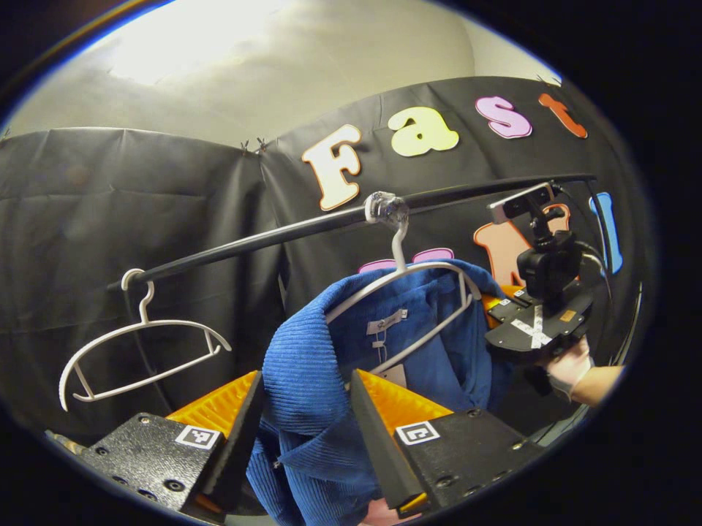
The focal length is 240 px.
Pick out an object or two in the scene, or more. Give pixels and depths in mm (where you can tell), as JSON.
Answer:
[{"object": "black rail", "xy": [289, 233], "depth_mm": 216}, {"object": "white hanger", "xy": [400, 256]}]

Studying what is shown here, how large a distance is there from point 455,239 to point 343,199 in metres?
0.375

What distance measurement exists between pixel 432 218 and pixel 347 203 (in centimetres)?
27.1

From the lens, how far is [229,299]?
0.628 metres

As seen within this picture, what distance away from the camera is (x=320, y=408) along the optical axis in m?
0.111

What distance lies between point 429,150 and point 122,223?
35.32 inches

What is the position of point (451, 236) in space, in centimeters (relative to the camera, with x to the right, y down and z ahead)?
(28.1, -8.2, 60.3)

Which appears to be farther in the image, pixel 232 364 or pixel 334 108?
pixel 334 108

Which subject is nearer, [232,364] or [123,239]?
[123,239]

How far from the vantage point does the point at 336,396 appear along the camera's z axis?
11.6 centimetres

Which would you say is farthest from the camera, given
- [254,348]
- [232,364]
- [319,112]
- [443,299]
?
[319,112]

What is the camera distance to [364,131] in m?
0.686

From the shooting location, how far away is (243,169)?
0.803m

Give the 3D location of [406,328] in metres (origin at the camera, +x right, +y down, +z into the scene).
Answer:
(0.058, 0.072, 0.220)

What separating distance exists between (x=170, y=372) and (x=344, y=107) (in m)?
1.028

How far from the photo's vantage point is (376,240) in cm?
71.2

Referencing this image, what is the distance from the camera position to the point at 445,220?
60.8 centimetres

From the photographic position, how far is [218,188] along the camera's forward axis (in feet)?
2.253
